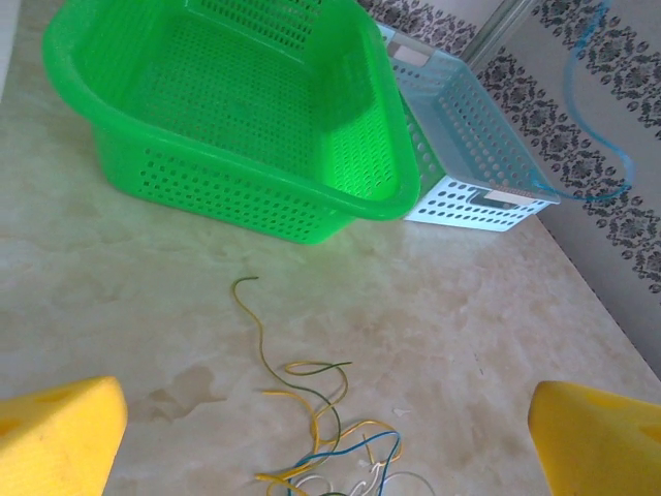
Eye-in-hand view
Of point (277, 215) and point (624, 370), the one with the larger depth is point (624, 370).
When point (463, 234) and point (293, 224) are compared by camera distance, the farther is point (463, 234).
The vector from point (223, 317) to point (576, 114) has a length of 0.665 m.
The camera sees point (576, 114) at a depth of 0.655 m.
The distance from point (624, 370) to point (463, 234) is 0.268 m.
Along the camera's viewing axis, point (223, 317) is 0.286 m out.
Relative to the camera, point (121, 250) sits at a depth of 0.278 m.
